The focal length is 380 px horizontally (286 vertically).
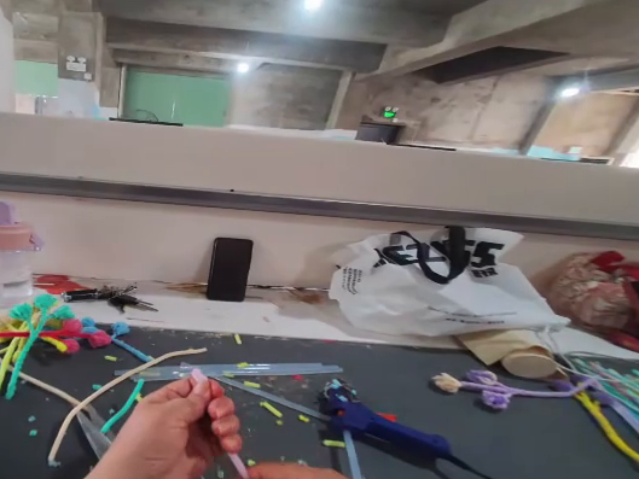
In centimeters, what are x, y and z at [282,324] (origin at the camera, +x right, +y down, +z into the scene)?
(-6.3, 20.4, 69.9)

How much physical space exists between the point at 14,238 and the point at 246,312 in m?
0.448

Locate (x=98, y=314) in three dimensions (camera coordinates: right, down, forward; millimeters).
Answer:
(-352, 168, 546)

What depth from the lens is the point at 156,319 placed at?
0.588 metres

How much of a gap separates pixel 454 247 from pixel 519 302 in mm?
158

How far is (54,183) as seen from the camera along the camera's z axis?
0.546 m

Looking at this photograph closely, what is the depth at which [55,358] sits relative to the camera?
1.334 feet

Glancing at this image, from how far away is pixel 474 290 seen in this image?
2.527 ft

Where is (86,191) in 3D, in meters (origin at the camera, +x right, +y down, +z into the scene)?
(-0.392, -0.119, 0.581)

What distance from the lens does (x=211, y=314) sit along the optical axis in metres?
0.663

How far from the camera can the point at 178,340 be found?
546 mm

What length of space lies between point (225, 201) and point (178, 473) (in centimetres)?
56.7

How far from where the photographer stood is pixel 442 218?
887 mm

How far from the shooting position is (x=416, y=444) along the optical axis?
0.446 metres

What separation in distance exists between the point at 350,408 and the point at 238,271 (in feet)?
1.232

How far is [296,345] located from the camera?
63.9 centimetres

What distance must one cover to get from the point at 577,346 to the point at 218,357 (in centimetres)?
70.1

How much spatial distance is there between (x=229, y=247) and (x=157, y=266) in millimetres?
166
